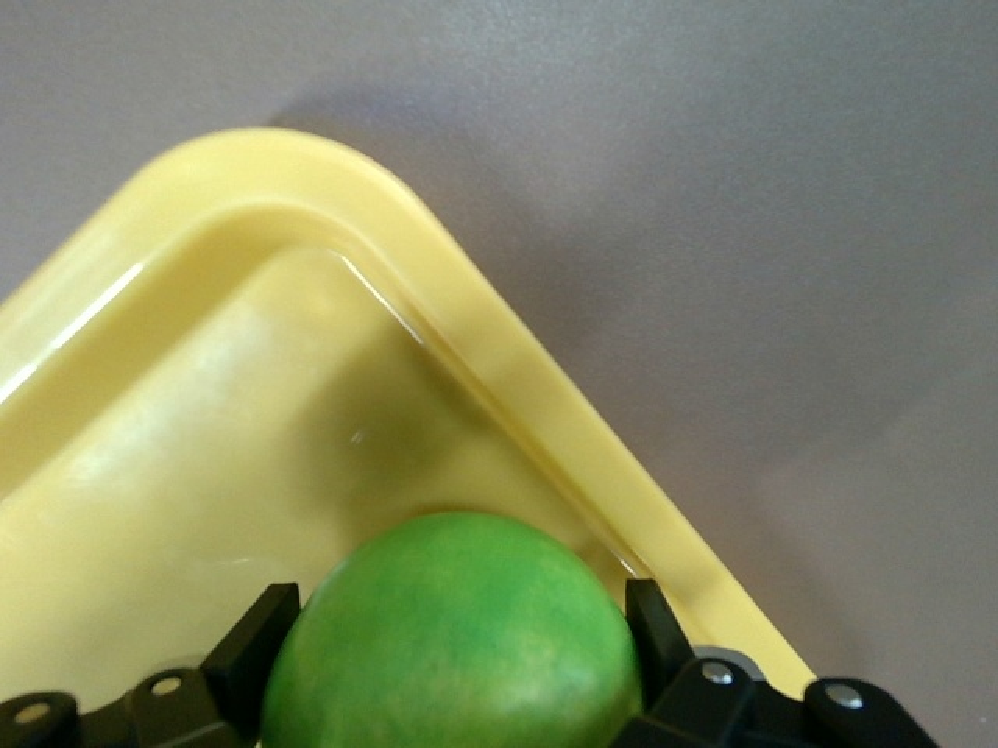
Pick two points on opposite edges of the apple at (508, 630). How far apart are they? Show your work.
Real size ≈ 6.7 cm
Endpoints: (292, 630), (629, 630)
Size in the image = 629 − 292 = 337 px
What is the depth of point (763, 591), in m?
0.190
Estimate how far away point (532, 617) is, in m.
0.110
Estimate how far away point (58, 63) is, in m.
0.124
